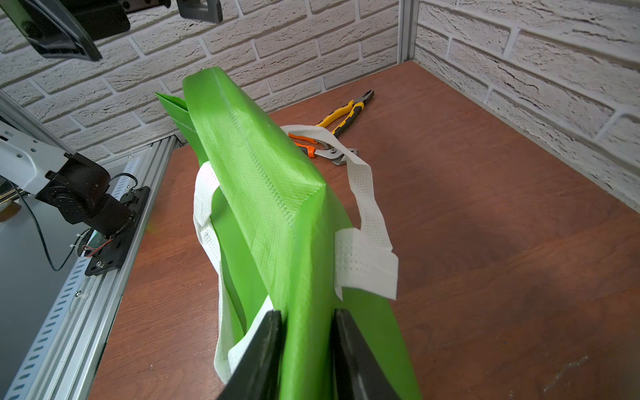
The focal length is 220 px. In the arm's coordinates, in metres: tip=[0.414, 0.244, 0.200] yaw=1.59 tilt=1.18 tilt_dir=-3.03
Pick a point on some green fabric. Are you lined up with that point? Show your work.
Green fabric: pixel (262, 166)
Going straight down, the gripper lands at: (310, 324)
Error right in the picture ≈ -0.021 m
Error up in the picture ≈ 0.067 m
Picture right, in the arm's axes = (cos(yaw), sin(yaw)) = (cos(1.59), sin(1.59)) = (-0.019, 1.000)
Picture up, in the arm's axes = (-sin(yaw), cos(yaw)) = (-1.000, -0.019)
Move = error right × picture right + error up × picture up = -0.021 × (-0.019, 1.000) + 0.067 × (-1.000, -0.019) = (-0.067, -0.022) m
Target = tip + move = (0.414, 0.244) + (-0.067, -0.022) = (0.347, 0.222) m
Distance to move = √((-0.067)² + (-0.022)²) = 0.071 m
Lined up (within 0.02 m)? 0.071 ≥ 0.02, so no
